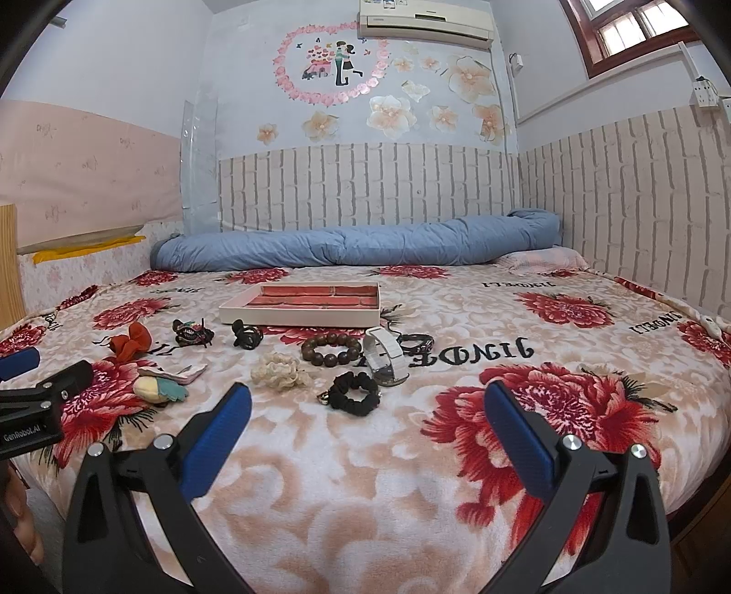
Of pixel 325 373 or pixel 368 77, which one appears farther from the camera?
pixel 368 77

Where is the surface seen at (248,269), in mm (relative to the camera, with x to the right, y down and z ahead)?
(-511, -132, 1145)

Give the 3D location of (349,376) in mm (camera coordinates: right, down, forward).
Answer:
(-20, 89, 319)

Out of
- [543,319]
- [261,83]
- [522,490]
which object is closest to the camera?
[522,490]

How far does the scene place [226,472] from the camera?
0.176 metres

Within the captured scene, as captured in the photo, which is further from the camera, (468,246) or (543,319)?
(468,246)

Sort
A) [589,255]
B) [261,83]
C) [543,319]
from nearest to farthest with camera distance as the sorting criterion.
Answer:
[543,319] → [589,255] → [261,83]

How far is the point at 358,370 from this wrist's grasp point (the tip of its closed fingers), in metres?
0.250

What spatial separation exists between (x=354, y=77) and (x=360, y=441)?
5.863ft

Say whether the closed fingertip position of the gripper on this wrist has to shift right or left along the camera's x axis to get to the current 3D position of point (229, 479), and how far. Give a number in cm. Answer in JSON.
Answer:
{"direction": "left", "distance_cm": 10.9}

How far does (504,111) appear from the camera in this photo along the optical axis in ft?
4.335

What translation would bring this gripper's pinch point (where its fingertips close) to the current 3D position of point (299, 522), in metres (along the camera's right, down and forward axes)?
(-0.047, 0.115, 0.014)

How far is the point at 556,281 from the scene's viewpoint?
84.7 centimetres

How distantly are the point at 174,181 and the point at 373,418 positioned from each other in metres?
1.734

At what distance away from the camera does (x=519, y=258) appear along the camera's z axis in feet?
3.342

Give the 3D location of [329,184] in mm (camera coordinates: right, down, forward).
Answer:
(-209, -645, 1477)

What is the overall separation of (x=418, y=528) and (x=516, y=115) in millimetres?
1982

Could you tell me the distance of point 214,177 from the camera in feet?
4.689

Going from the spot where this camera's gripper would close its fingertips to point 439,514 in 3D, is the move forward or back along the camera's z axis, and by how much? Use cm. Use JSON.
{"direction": "forward", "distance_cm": 2.3}

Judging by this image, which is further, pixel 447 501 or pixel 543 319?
pixel 543 319

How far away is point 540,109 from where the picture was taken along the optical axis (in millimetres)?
1044

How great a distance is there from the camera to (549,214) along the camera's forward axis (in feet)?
3.526

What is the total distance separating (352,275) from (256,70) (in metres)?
1.538

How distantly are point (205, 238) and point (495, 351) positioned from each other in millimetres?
1342

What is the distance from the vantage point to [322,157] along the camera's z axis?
4.697 feet

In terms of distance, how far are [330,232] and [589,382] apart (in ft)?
3.709

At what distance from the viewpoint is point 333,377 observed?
0.346 m
